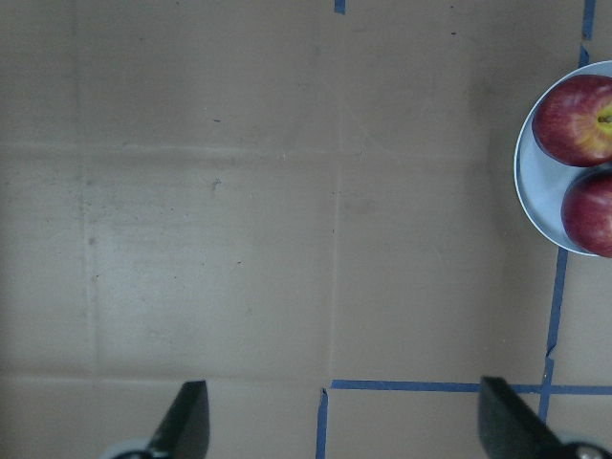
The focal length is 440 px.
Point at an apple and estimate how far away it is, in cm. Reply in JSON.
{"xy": [572, 119], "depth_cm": 35.7}
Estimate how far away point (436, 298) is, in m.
0.453
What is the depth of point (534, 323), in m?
0.457
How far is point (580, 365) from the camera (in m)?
0.465
